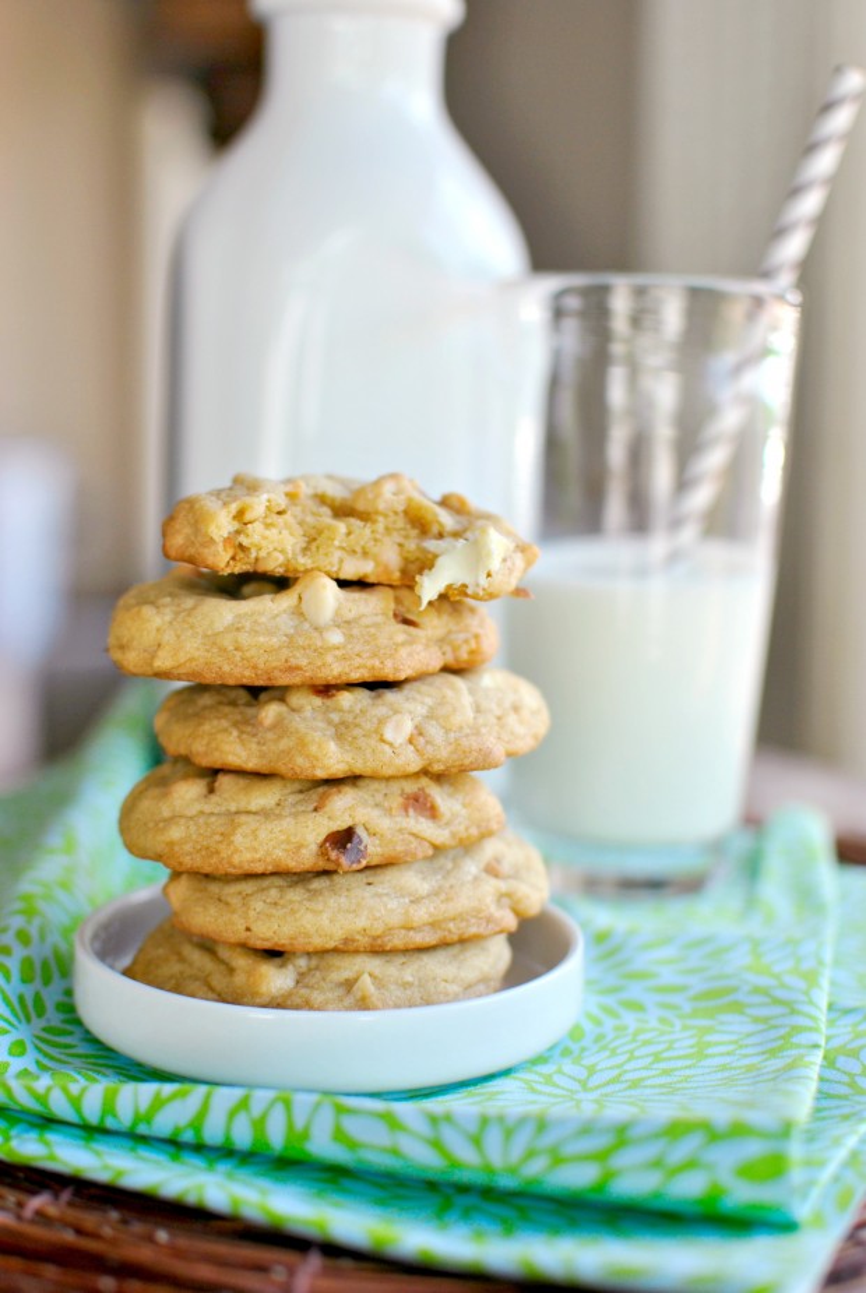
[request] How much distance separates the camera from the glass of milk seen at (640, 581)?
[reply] about 0.576 m
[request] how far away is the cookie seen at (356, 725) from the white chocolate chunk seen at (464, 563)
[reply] about 0.036 m
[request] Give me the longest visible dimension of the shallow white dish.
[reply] about 0.091 m
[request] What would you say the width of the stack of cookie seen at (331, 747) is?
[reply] about 0.078 m
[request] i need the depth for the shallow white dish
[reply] about 0.388 m
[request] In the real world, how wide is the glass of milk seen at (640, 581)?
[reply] about 0.063 m
